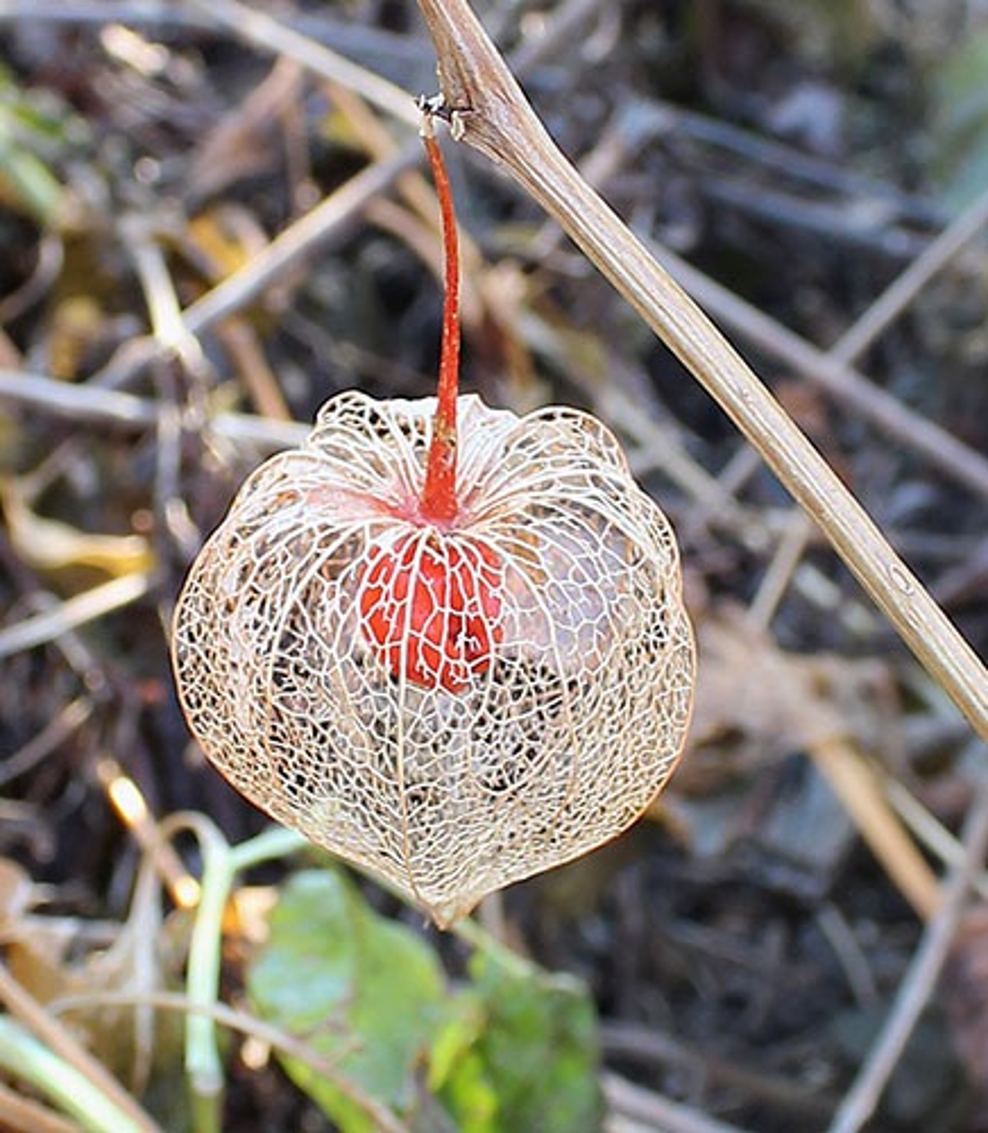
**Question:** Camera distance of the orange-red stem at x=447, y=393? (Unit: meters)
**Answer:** That's 0.232 m.

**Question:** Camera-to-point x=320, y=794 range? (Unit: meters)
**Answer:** Roughly 0.241 m from the viewpoint.

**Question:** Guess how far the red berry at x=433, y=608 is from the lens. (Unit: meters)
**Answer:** The red berry at x=433, y=608 sits about 0.236 m away.

